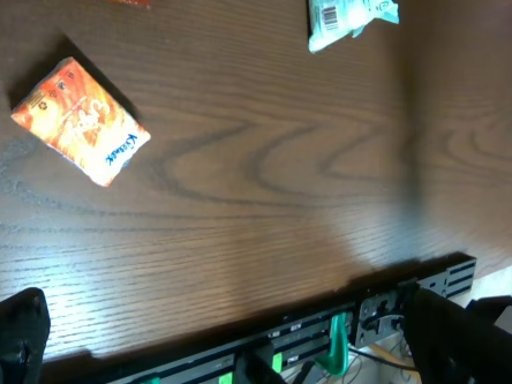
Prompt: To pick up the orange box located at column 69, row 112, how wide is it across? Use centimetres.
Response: 4.8 cm

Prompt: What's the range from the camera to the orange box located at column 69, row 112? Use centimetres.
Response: 23.3 cm

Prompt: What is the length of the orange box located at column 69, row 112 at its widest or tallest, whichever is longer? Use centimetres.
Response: 7.3 cm

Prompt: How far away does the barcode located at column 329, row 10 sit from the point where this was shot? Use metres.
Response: 0.352 m

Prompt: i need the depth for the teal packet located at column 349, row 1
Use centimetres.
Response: 34.7 cm

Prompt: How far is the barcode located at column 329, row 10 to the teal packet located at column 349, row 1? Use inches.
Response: 0.8 in

